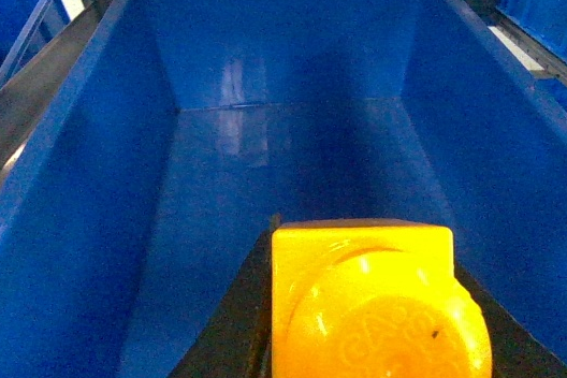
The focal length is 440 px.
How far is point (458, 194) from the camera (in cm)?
44.0
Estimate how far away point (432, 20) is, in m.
0.485
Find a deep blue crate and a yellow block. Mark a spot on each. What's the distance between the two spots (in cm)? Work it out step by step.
Deep blue crate: pixel (69, 205), depth ≈ 29.3 cm
Yellow block: pixel (375, 313), depth ≈ 6.2 cm
Difference across the image ≈ 16.9 cm
Depth difference = 29.3 − 6.2 = 23.1 cm
Straight-line distance = √(difference across the image² + depth difference²) = √(16.9² + 23.1²) = 28.6 cm
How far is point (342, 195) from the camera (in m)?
0.484
